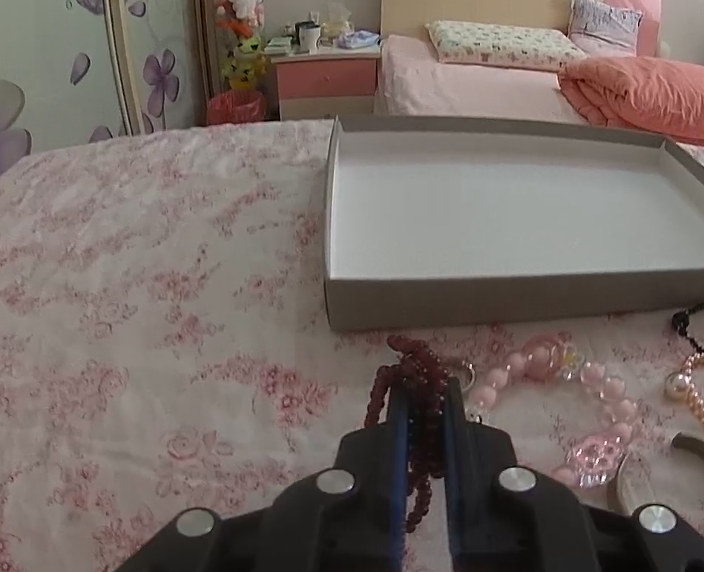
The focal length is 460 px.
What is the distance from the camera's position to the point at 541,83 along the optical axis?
148.3 cm

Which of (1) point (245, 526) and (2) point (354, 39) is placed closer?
(1) point (245, 526)

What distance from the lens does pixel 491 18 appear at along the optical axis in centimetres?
186.4

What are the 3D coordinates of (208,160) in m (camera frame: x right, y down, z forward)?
(-0.134, -0.112, 0.393)

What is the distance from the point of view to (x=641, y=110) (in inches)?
38.37

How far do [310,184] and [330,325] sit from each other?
156 millimetres

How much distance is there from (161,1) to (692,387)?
6.567ft

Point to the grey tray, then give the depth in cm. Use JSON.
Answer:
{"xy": [346, 310], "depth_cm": 22.1}

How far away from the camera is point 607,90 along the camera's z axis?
43.52 inches

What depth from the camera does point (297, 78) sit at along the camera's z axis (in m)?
1.831

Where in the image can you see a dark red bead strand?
(420, 436)

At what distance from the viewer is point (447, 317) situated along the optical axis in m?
0.225

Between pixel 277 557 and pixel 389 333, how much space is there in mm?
178

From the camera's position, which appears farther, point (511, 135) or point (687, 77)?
point (687, 77)

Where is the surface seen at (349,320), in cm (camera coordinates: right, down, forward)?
(-0.2, 1.7, 22.6)

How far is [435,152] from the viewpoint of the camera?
37.1 cm

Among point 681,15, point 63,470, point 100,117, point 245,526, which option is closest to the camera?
point 245,526

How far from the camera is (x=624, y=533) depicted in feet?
0.183

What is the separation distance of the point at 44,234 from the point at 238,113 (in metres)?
1.687

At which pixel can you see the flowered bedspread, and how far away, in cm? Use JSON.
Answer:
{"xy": [93, 317], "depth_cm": 24.7}
